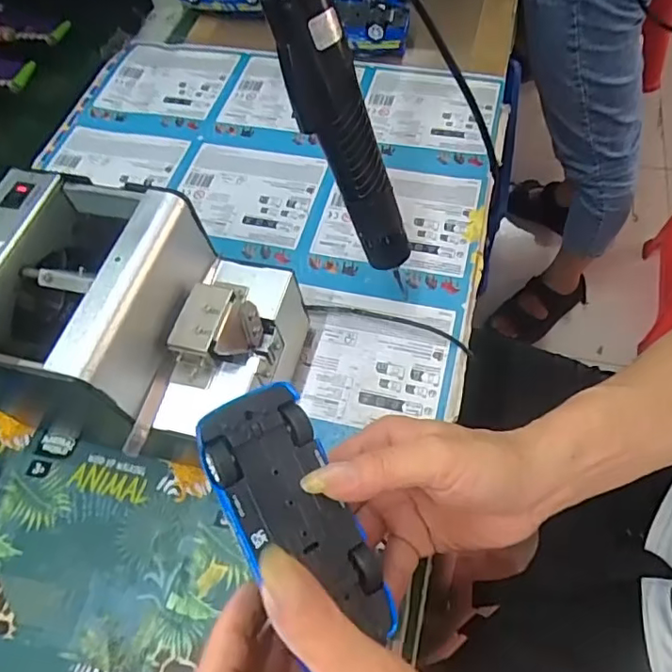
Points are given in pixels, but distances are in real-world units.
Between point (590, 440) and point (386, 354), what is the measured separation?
161mm

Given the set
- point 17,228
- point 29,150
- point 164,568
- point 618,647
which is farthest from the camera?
point 29,150

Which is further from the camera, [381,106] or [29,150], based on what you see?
[29,150]

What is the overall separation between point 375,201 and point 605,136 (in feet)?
2.033

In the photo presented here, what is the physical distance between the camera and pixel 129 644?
0.360 metres

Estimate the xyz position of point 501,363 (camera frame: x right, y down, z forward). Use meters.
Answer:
(0.194, 0.032, 0.651)

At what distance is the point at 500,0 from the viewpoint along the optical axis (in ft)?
2.076

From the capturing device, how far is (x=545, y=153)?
1.520 metres

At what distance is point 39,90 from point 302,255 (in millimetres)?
455

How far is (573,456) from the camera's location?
311 millimetres

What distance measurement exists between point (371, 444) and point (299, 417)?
0.182ft

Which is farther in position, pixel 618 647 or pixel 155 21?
pixel 155 21

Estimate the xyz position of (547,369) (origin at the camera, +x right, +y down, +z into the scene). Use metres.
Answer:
(0.247, 0.038, 0.645)

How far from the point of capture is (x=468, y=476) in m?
0.274

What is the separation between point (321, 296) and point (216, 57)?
0.368m

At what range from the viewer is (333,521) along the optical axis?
0.893 ft

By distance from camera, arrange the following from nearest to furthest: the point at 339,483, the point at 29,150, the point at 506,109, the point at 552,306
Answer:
the point at 339,483
the point at 506,109
the point at 29,150
the point at 552,306

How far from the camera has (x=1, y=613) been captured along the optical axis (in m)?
0.379

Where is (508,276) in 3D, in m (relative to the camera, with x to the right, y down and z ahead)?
(0.428, -0.148, 1.354)

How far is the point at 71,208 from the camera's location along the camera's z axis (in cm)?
36.8

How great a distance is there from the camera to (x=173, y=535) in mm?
387

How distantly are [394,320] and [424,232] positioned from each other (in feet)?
0.308

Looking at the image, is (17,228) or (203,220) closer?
(17,228)
